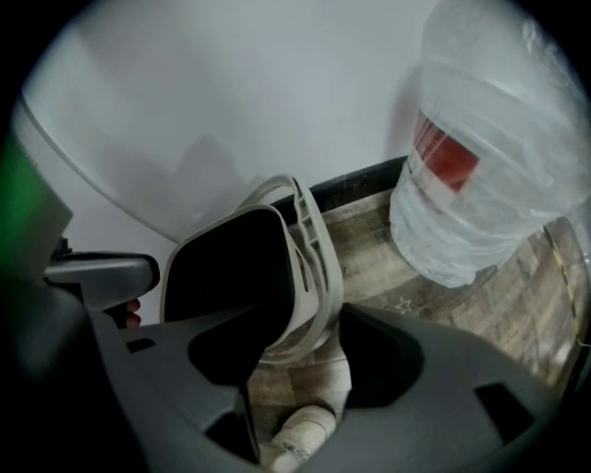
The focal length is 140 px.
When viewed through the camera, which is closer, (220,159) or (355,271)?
(220,159)

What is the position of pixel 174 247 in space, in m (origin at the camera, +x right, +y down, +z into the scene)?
(-0.361, 0.032, 0.326)

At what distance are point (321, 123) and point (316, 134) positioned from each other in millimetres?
22

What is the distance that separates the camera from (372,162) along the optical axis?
0.28 meters

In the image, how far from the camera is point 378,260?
0.954 feet

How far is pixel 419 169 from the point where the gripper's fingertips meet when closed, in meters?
0.24

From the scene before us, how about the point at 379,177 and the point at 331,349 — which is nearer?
the point at 331,349

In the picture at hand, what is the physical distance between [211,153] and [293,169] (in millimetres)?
155

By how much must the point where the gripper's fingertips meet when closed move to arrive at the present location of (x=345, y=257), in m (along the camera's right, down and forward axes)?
(0.118, -0.003, 0.212)

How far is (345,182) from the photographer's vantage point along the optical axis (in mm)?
311

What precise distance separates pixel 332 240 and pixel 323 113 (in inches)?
10.77

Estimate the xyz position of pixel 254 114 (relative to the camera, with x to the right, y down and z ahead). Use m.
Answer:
(-0.067, -0.186, 0.166)

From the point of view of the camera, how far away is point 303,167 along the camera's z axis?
0.875ft

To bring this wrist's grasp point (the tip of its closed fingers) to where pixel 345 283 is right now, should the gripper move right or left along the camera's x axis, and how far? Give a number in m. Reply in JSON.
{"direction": "right", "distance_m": 0.112}

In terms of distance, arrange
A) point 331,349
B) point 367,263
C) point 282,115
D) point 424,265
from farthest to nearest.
1. point 367,263
2. point 331,349
3. point 424,265
4. point 282,115

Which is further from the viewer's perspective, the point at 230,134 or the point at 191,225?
the point at 191,225

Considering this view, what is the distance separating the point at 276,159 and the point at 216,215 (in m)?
0.20

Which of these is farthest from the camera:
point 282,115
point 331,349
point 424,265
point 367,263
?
point 367,263

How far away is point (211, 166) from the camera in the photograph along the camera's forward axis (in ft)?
0.71

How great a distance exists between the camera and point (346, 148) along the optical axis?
0.24 metres

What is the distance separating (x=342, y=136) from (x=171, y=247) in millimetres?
504

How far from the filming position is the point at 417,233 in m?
0.20

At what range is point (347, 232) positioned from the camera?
34.3cm

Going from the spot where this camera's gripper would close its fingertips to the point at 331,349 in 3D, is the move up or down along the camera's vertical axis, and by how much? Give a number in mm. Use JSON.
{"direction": "down", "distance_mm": 180}

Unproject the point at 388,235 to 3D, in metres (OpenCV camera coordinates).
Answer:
(0.218, -0.003, 0.306)

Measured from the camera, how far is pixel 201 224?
322mm

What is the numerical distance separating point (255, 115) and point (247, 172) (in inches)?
4.09
